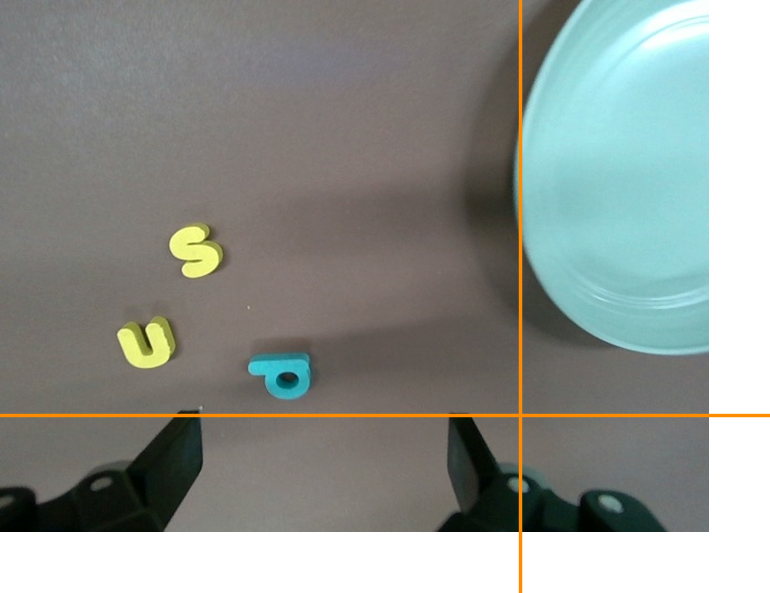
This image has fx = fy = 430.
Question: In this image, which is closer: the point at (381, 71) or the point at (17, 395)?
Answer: The point at (381, 71).

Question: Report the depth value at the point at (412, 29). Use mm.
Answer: 188 mm.

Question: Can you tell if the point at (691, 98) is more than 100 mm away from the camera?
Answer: Yes.

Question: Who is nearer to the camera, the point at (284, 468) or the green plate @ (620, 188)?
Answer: The green plate @ (620, 188).

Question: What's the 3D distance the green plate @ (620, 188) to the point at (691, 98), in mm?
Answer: 51 mm.

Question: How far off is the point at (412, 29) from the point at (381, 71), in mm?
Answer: 22 mm.

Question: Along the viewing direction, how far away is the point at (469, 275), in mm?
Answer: 225 mm.

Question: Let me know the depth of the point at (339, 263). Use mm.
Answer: 218 mm.

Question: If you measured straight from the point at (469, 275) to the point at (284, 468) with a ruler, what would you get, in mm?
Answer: 157 mm.

